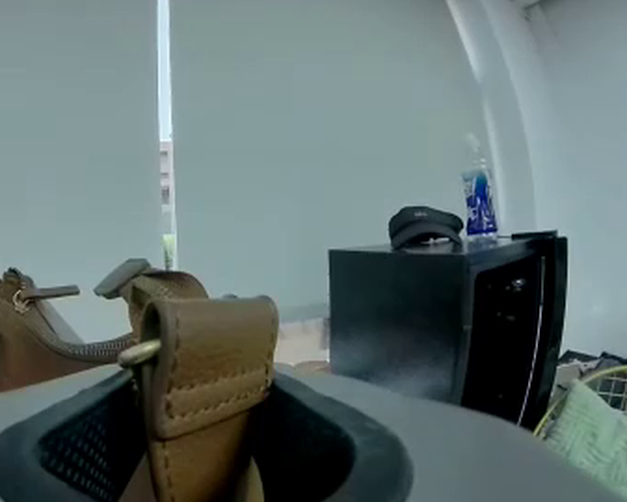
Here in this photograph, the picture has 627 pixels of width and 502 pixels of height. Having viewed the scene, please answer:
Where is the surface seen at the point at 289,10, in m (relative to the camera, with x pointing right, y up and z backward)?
(-0.017, 0.934, -0.904)

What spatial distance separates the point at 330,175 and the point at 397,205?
1.066 ft

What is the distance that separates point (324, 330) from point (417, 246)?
893mm

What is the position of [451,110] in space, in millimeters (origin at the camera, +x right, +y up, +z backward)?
(722, 658, -1350)

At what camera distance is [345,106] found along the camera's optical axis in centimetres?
102.3

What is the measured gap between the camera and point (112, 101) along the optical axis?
622mm

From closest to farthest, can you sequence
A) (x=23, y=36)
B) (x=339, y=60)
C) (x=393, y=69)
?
(x=23, y=36) → (x=339, y=60) → (x=393, y=69)

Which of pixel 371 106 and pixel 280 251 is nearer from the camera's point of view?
pixel 280 251

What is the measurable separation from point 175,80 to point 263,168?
404mm

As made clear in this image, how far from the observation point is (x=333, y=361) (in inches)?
28.76

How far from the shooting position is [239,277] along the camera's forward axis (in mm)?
847

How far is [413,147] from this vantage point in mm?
1204

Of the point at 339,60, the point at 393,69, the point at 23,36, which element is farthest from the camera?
the point at 393,69

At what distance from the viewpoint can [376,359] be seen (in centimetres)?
59.9

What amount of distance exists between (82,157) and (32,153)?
169 mm

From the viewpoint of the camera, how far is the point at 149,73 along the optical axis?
671mm

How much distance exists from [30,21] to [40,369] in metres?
1.170

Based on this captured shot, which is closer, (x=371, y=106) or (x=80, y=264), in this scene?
(x=80, y=264)

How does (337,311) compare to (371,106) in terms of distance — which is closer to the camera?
(337,311)

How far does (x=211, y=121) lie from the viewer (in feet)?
2.543

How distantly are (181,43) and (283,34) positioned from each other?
0.393m

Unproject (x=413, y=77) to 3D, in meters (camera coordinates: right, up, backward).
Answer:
(0.513, 0.768, -1.221)

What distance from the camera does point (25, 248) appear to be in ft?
1.715
